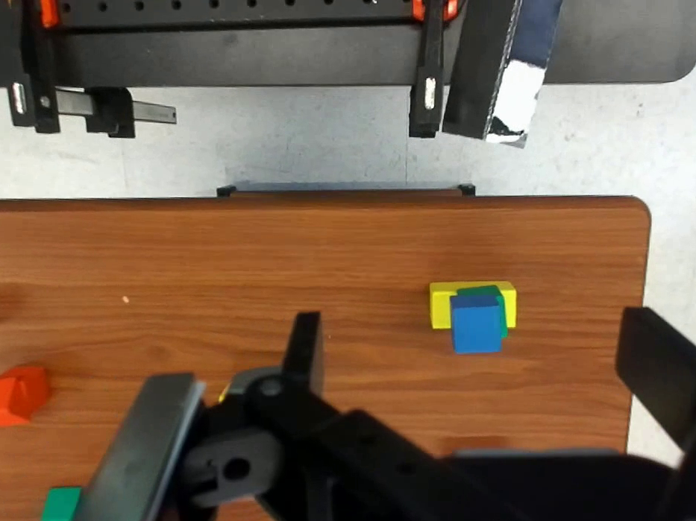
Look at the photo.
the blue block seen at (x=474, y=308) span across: 1.3 inches
